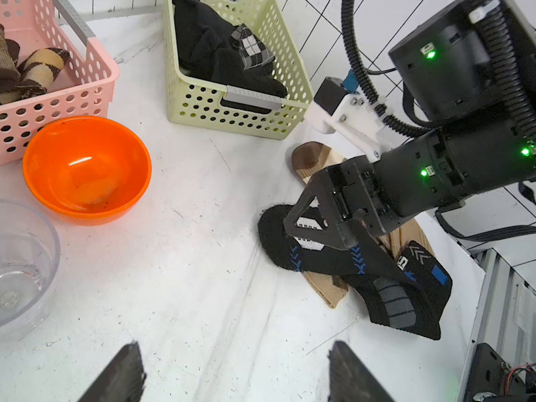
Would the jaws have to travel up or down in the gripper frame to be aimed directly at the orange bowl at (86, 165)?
down
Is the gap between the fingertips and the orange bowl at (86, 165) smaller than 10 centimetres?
no
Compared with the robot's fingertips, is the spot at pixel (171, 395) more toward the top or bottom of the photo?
bottom
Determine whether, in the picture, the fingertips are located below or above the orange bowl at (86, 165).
below
